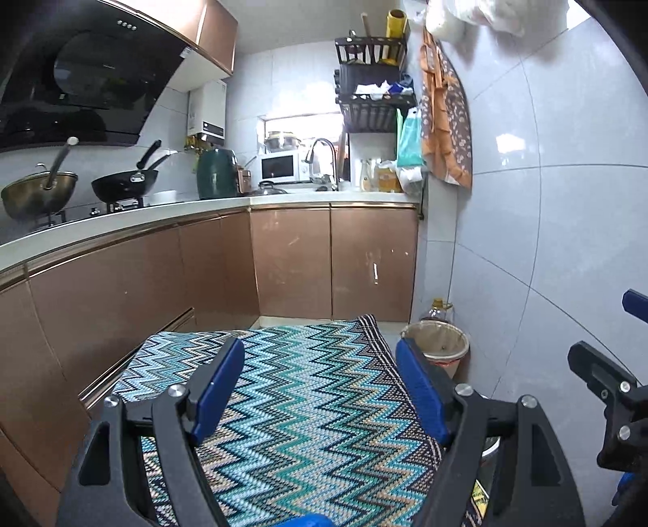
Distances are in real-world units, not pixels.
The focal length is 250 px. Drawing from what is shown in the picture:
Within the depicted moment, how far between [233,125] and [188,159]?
508 millimetres

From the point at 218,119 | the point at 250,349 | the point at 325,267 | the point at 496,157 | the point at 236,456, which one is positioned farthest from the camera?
the point at 218,119

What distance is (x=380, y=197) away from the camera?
1182 mm

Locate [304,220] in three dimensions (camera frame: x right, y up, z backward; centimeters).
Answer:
(-8.6, 27.7, -128.5)

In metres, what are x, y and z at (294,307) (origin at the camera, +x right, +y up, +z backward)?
(-0.155, -0.203, -1.453)

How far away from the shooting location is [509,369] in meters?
0.510

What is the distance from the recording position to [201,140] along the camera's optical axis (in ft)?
4.667

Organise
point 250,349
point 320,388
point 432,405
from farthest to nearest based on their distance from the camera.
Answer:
point 250,349 > point 320,388 > point 432,405

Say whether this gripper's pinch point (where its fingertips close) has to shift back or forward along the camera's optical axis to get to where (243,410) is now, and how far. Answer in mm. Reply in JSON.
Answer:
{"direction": "forward", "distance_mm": 222}

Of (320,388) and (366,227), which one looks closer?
(320,388)

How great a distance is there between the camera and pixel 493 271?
0.665m

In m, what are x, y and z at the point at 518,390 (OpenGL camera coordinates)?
(0.519, -0.306, -0.444)

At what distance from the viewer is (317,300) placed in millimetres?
1414

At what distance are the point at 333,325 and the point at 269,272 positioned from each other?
2.856 feet

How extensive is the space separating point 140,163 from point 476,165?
1218 millimetres

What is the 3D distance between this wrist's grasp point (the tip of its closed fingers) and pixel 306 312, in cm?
133.7

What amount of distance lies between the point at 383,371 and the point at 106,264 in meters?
0.694

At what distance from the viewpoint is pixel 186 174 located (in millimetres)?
1458

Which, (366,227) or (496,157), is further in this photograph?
(366,227)

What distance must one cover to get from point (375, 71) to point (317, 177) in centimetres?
84.7

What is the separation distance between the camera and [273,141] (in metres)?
1.727

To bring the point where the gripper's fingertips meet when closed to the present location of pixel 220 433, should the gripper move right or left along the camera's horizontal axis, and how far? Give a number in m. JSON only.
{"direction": "left", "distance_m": 0.153}

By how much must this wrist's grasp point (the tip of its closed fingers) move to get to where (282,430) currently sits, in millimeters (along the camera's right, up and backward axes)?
(-57, -201, -188)

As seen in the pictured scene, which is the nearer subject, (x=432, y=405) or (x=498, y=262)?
(x=432, y=405)

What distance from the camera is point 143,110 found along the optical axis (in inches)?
31.38

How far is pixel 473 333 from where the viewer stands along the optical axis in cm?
79.0

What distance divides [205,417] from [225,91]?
2.191 metres
